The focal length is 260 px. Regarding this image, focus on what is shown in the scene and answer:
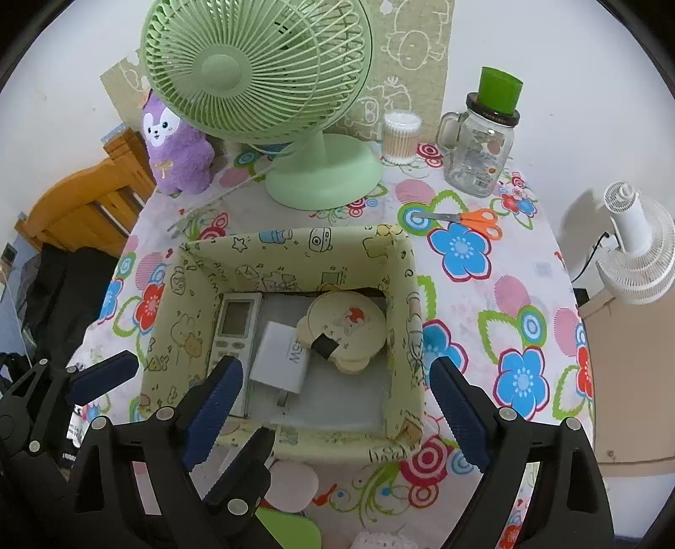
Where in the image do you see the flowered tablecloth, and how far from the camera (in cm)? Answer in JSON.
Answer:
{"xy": [473, 261], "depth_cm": 28.0}

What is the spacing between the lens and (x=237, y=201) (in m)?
0.361

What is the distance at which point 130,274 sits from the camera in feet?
1.061

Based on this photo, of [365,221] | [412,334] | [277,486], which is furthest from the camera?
[365,221]

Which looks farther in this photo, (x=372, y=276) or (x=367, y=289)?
(x=367, y=289)

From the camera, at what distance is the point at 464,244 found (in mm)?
292

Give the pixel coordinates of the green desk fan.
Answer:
(261, 66)

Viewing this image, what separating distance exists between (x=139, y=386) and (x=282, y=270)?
9.64 inches

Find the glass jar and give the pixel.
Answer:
[481,148]

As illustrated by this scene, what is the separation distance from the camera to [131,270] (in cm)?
32.5

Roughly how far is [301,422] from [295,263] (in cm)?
14.3

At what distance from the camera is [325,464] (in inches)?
7.88

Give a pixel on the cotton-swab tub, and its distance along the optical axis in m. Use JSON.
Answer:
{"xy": [400, 135], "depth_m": 0.319}

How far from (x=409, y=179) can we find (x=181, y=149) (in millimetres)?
358

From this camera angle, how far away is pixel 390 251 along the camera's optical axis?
19.7cm

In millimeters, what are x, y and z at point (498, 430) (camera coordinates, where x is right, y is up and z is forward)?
(53, -46, 63)

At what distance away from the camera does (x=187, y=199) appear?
0.384m

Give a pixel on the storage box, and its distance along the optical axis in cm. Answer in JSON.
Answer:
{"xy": [295, 248], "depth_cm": 20.2}

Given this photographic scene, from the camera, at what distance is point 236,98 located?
0.159 meters

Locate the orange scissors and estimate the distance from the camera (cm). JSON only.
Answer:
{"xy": [468, 217], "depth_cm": 31.0}

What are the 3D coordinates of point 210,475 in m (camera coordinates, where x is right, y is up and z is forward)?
(-0.130, -0.194, 0.196)

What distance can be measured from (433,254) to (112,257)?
1000 mm
